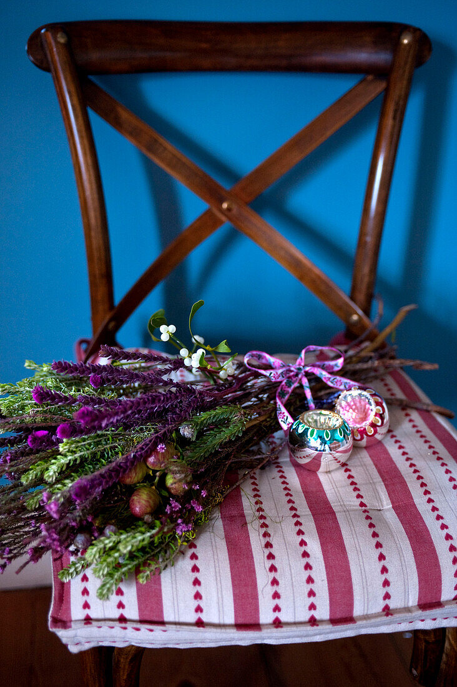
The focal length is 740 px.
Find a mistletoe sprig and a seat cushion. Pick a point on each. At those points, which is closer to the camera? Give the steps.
Mistletoe sprig: at (193, 350), depth: about 74.0 cm
Seat cushion: at (302, 552), depth: about 64.1 cm
Depths: 64.1 < 74.0
Answer: seat cushion
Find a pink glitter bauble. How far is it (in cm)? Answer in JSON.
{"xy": [363, 415], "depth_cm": 74.6}
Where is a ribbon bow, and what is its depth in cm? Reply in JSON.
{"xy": [299, 376], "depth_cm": 76.2}
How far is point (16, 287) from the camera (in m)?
0.98
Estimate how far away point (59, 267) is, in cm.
98.1
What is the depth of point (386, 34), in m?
0.85
